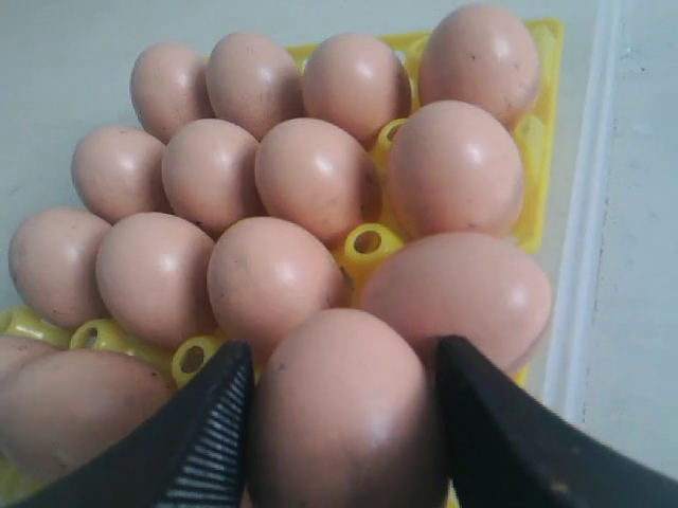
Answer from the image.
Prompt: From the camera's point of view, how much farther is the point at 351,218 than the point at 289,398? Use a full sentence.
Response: The depth offset of the point at 351,218 relative to the point at 289,398 is 7.5 cm.

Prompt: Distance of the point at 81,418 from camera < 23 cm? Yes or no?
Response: yes

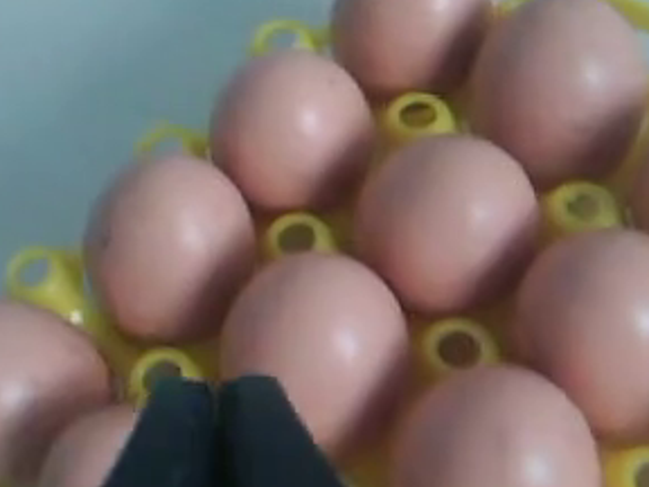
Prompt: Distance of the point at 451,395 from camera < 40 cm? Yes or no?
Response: yes

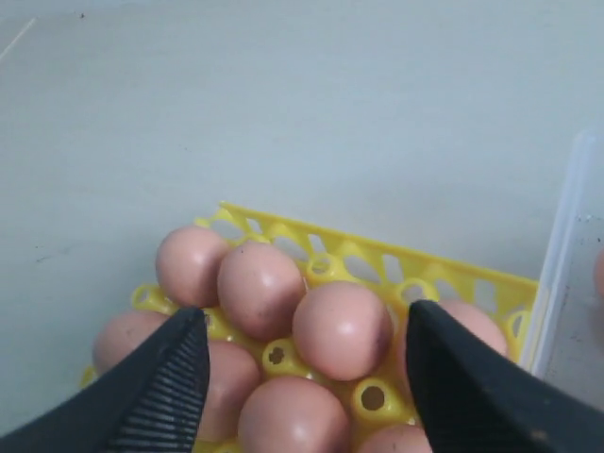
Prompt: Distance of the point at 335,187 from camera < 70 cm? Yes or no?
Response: yes

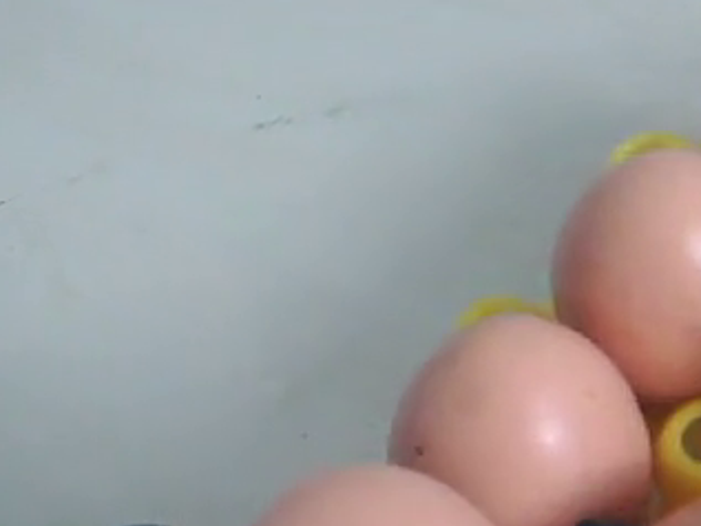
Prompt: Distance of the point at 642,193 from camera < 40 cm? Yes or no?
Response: yes

